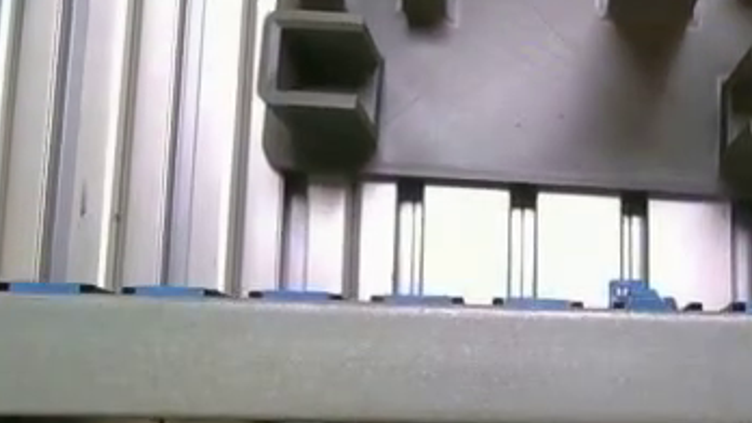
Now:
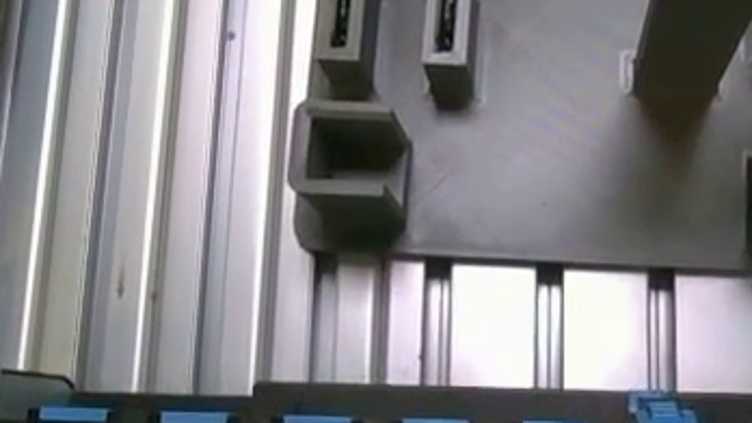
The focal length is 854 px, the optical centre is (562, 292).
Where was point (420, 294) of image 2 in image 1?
[392, 216]
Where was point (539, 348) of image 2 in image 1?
[512, 271]
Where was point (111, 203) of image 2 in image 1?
[72, 121]
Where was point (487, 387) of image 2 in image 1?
hidden
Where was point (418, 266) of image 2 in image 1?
[389, 187]
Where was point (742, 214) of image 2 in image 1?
[716, 137]
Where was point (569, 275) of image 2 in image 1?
[543, 197]
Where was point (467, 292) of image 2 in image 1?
[440, 214]
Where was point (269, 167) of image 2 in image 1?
[236, 87]
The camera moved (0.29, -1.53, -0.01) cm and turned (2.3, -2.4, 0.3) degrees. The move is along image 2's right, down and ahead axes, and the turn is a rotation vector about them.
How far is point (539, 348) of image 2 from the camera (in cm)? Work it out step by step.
In image 1: (512, 271)
Lens distortion: small
Corrected for the turn = (512, 271) rotated by (-2.3, 2.4, -0.3) degrees = (548, 305)
Parallax in y = 305 - 348 = -43 px
Pixels from centre = 305 - 292 = 13 px
Depth = (focal length * move down - pixels from centre * move ahead) / parallax = (854 * (-1.53) - 13 * (-0.01)) / (-43) = (-1306.62 - (-0.13)) / (-43) = -1306.49 / (-43) = 30.4 cm
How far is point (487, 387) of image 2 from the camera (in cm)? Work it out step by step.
In image 1: hidden, so can't triangulate
Depth ≈ 29.0 cm
